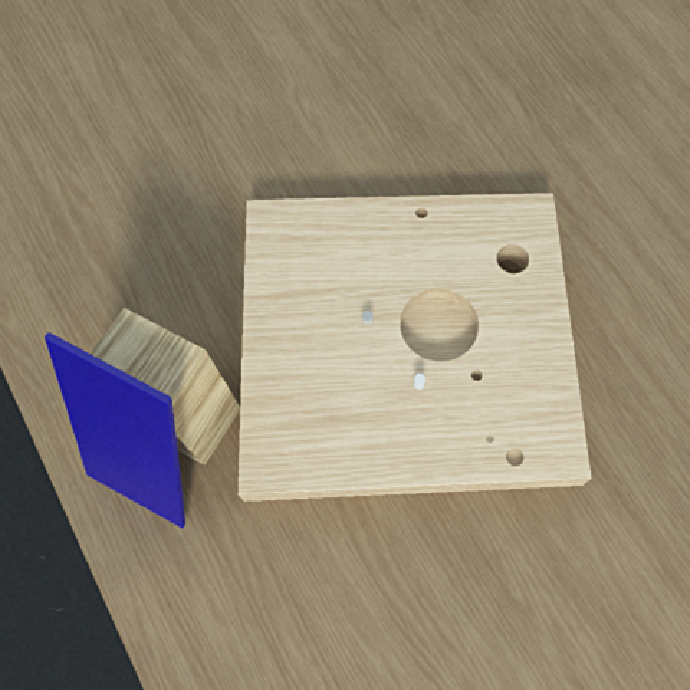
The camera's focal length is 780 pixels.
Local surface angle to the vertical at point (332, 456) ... 90 deg
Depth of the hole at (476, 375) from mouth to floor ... 0.3 inches
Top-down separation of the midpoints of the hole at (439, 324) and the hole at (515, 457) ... 4.0 inches
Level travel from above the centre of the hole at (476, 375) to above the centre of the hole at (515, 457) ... 2.3 inches
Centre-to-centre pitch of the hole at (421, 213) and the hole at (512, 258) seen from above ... 2.8 inches
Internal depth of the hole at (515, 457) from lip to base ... 0.2 inches
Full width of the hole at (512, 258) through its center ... 0.9 inches
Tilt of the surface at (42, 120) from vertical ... 90 deg
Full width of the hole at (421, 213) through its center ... 0.3 inches
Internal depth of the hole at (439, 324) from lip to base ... 0.6 inches
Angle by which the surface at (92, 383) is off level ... 71 deg
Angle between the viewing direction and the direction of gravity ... 21 deg
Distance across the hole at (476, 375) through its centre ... 0.3 inches
